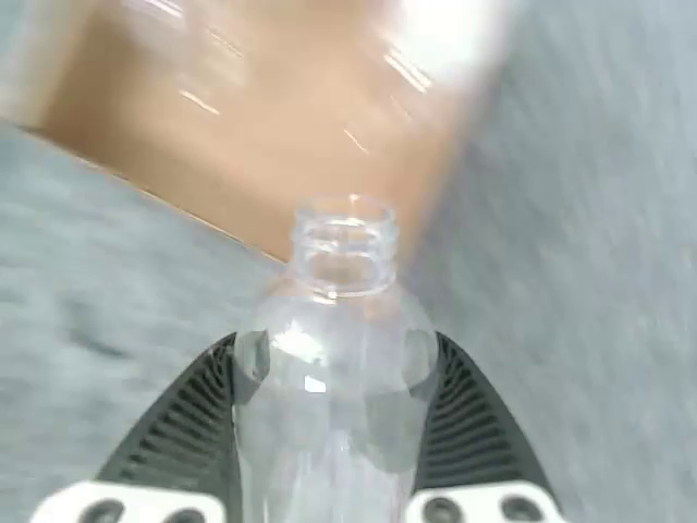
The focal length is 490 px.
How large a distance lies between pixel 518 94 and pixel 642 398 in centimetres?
17.7

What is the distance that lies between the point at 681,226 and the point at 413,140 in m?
0.158

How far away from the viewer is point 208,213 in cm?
23.8

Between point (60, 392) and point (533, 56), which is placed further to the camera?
point (533, 56)

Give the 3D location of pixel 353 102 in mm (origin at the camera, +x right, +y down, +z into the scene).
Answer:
(-2, -81, 250)

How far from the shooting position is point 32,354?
0.743 feet

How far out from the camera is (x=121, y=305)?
0.232 m

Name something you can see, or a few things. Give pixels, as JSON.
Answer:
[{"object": "clear bottle", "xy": [332, 369]}]

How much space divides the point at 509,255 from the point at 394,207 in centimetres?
6.5

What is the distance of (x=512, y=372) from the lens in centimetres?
25.6

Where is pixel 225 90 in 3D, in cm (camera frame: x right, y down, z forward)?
(-6.5, -8.4, 24.1)

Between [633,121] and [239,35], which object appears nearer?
[239,35]

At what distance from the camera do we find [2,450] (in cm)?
22.5

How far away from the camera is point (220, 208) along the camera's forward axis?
23.9 centimetres

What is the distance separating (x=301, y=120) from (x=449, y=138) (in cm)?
7.8

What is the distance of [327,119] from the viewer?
0.248 meters

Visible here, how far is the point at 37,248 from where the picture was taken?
0.745 feet

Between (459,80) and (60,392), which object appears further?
(459,80)
